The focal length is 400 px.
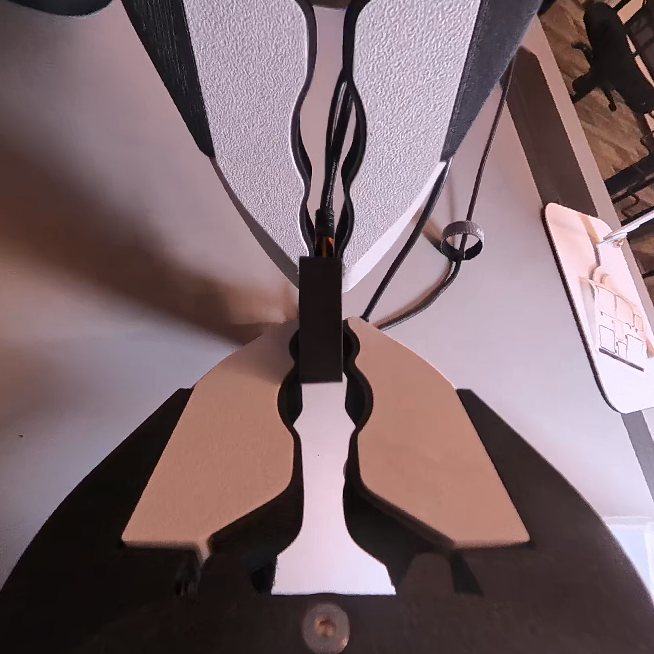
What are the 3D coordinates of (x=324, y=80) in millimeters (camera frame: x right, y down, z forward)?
(-3, -178, 302)

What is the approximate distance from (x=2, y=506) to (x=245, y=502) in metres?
0.117

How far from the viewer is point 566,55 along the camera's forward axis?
340.6 cm

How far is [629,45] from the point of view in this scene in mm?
2279

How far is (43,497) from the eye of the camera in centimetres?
13.6

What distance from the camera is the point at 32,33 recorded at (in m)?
0.194

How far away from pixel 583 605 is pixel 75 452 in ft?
0.520

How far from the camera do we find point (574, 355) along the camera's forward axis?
36.6 cm

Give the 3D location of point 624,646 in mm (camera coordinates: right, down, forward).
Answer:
(38, 41, 49)

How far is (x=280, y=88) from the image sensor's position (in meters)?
0.100

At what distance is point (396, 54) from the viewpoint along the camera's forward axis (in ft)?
0.313

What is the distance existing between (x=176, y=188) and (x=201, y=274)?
4.8 centimetres

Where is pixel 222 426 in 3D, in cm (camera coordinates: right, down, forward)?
(-2.2, 2.2, 8.4)

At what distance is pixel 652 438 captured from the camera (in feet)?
1.295

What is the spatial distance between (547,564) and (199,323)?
0.539ft

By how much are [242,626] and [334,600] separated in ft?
0.039

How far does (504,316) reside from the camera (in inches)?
12.84
